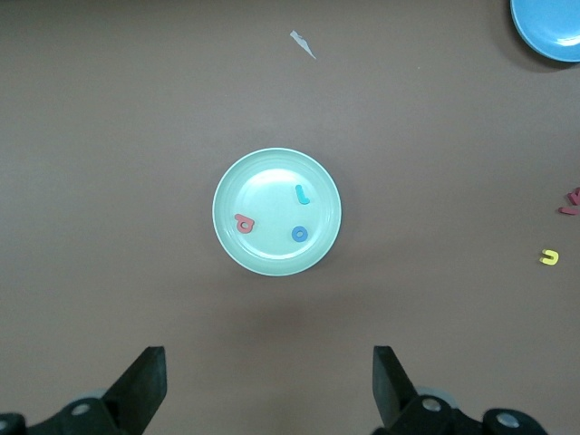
- The spot at <104, 67> is how far from the camera, in centimetres?
= 53.7
- So how far is the spot at <210, 101> from the spot at <463, 352>, in centimetres?
= 58.3
- Estimate the distance from the camera to the spot at <73, 323>. Give it in centimetres.
= 57.5
- What's the distance from my viewpoint to the spot at <100, 189>, in centimetres?
= 55.5
- What depth does the camera see the spot at <125, 224> at, in centimetres?
= 56.0
- What depth would a depth sensor at the camera report for the spot at <252, 408>, in centimetres?
= 59.3
